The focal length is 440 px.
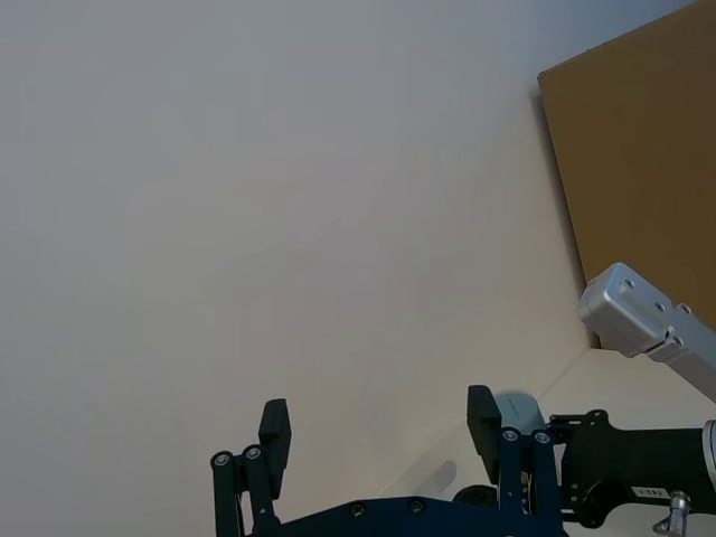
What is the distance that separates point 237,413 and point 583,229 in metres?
0.67

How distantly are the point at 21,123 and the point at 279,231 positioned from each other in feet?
0.78

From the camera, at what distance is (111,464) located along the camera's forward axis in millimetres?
373

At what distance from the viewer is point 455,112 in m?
0.65

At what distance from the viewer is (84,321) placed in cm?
36.9

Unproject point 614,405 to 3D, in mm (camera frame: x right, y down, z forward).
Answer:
(391, 220, 669)

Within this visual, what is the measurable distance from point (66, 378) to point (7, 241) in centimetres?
11.9

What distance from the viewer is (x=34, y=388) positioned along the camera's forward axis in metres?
0.35

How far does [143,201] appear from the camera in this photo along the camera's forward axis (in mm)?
401

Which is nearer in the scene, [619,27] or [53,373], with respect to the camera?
[53,373]

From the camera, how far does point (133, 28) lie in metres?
0.40

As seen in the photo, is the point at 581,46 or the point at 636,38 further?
the point at 581,46

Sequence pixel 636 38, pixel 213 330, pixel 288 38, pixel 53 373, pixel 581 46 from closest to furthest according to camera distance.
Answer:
pixel 53 373 → pixel 213 330 → pixel 288 38 → pixel 636 38 → pixel 581 46

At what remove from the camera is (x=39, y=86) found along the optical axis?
358mm

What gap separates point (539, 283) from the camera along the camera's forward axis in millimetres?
767

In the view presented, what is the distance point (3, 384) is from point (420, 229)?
466mm

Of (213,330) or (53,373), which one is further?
(213,330)

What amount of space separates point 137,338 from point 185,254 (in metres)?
0.09

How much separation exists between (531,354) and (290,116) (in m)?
0.55

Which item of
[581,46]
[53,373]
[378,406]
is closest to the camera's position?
[53,373]

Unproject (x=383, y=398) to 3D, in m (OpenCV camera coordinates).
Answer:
(0.029, 0.171, 0.551)

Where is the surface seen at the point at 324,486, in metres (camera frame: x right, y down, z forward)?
(-0.039, 0.252, 0.494)

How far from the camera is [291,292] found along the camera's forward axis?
0.48 meters
